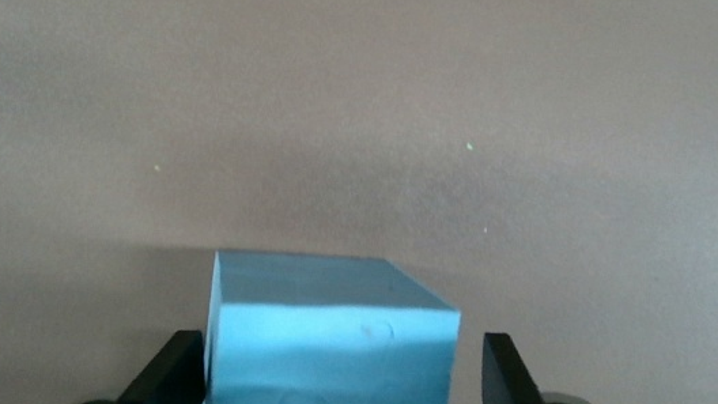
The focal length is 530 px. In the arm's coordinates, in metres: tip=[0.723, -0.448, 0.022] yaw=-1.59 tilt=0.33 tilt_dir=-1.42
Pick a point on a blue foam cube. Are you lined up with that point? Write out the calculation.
Blue foam cube: pixel (332, 381)
Spot straight below the gripper: (342, 366)
Offset right in the picture ≈ -0.011 m
Offset up in the picture ≈ 0.013 m (as if seen from straight overhead; perspective puts the point's pixel below the landing spot)
Picture right, in the arm's axes = (cos(yaw), sin(yaw)) = (cos(-1.59), sin(-1.59)) = (-0.019, -1.000)
Picture up, in the arm's axes = (-sin(yaw), cos(yaw)) = (1.000, -0.019)
Move = offset right × picture right + offset up × picture up = -0.011 × (-0.019, -1.000) + 0.013 × (1.000, -0.019) = (0.013, 0.011) m
Target = tip + move = (0.723, -0.448) + (0.013, 0.011) = (0.736, -0.437) m
Length of the move = √(0.013² + 0.011²) = 0.017 m
Lined up (within 0.02 m)? 0.017 < 0.02, so yes
